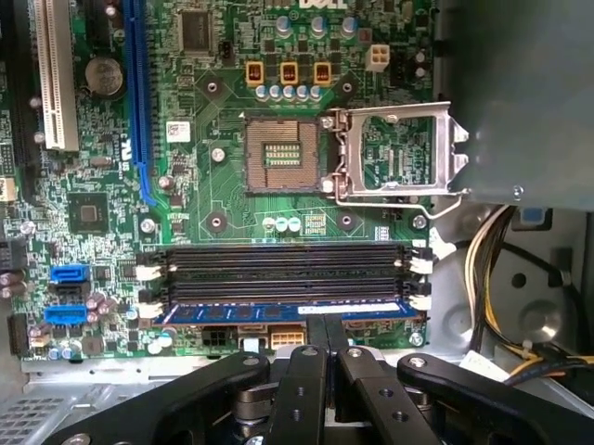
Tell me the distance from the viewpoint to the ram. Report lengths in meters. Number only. 0.196
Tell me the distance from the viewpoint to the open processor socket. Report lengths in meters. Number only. 0.208
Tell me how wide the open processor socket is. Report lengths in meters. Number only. 0.040
